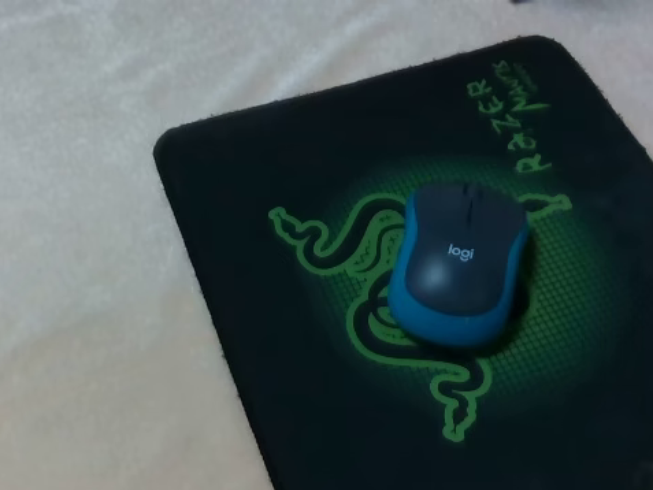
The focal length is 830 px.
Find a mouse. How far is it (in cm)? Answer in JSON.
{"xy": [467, 231], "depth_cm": 37.7}
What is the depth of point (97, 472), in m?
0.363
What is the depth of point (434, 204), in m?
0.393
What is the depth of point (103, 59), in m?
0.493
